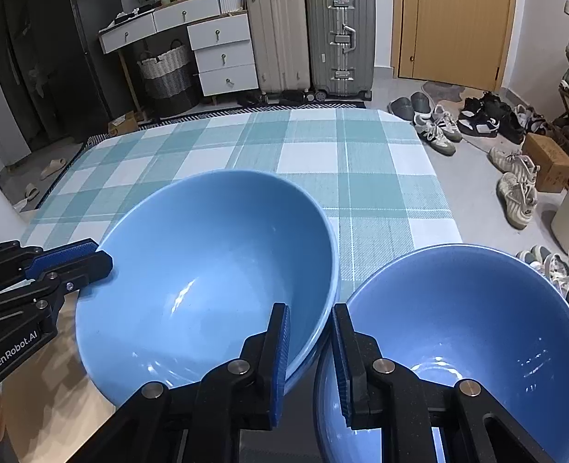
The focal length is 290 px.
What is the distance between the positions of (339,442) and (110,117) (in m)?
2.426

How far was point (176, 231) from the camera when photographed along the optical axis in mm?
230

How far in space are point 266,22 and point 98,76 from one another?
1.294 meters

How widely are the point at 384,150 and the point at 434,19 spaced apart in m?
2.164

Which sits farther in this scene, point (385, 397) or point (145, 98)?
point (145, 98)

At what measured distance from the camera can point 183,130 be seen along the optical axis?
1.759 feet

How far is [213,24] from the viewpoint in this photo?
4.437 feet

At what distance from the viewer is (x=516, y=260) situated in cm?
15.0

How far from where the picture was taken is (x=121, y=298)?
7.44 inches

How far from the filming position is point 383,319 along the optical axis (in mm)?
167

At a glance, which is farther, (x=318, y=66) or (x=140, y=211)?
(x=318, y=66)

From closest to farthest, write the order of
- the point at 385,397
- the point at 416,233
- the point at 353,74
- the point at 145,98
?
the point at 385,397 → the point at 416,233 → the point at 353,74 → the point at 145,98

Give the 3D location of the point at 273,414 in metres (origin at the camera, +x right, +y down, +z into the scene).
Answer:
(-0.004, 0.047, 0.063)

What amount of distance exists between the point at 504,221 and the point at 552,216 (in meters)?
0.337

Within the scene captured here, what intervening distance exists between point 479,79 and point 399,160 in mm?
2457

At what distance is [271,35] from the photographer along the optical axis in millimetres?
1405

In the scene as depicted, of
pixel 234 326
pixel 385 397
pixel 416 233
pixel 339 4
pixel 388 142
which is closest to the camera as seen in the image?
pixel 385 397

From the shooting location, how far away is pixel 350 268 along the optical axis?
0.277 metres

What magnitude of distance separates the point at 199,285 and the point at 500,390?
263mm

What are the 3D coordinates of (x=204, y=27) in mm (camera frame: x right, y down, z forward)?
(-521, -1256, 1370)

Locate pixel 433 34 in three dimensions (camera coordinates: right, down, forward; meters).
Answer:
(1.149, -1.611, 1.635)

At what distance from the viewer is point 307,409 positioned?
19.6 centimetres

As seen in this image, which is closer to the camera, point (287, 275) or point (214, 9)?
point (287, 275)
